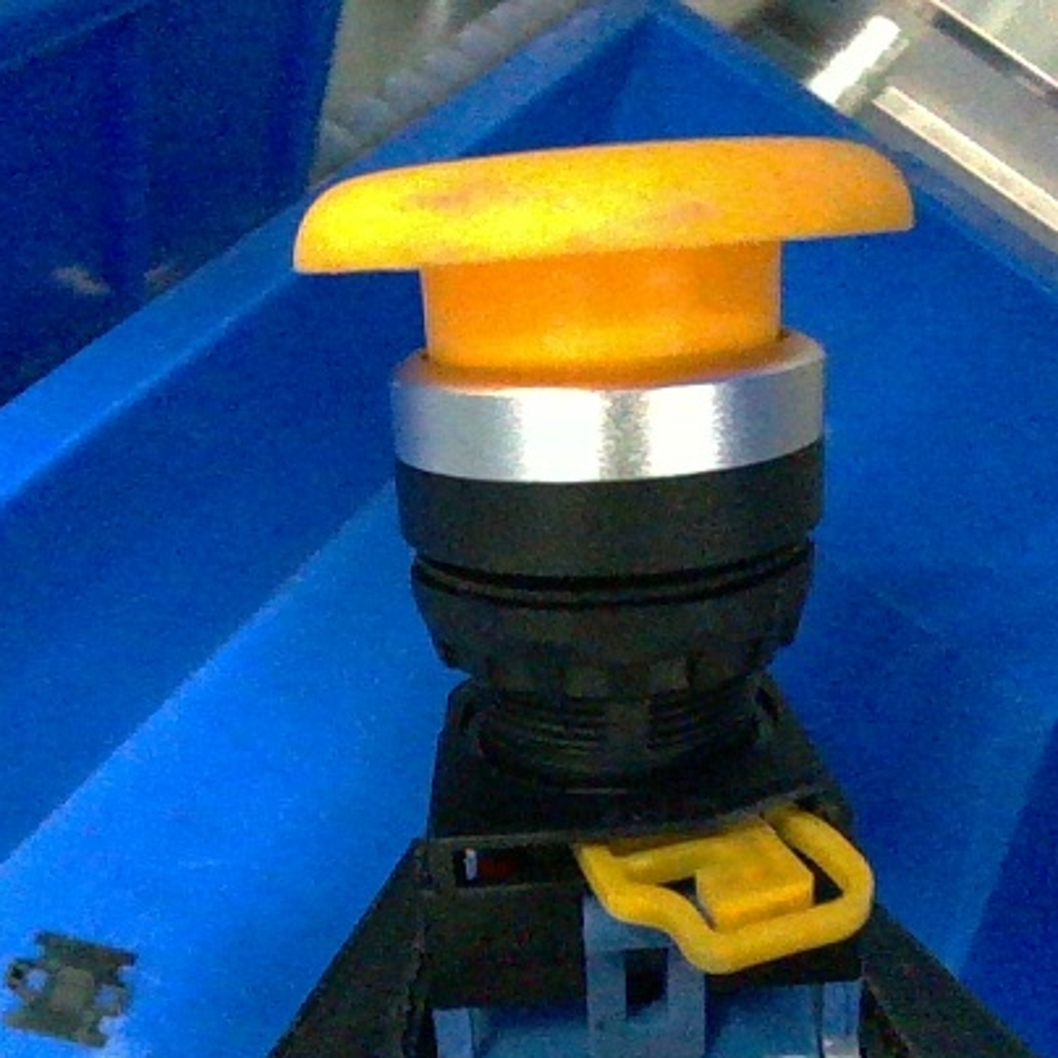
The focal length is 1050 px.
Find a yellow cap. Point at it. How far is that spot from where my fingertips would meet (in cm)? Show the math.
Where the fingertips would meet: pixel (614, 875), depth ≈ 10.0 cm
Yellow cap: pixel (616, 260), depth ≈ 6.2 cm
Ahead = object depth − fingertip depth = 6.2 − 10.0 = -3.8 cm
Right of the fingertips ≈ -0.3 cm
Down from the fingertips ≈ -4.5 cm
Total distance = √(ahead² + right² + down²) = √((-3.8)² + (-0.3)² + (-4.5)²) = 5.9 cm
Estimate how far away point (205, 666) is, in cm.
35.0
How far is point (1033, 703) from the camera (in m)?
0.455
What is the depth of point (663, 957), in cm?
7.3
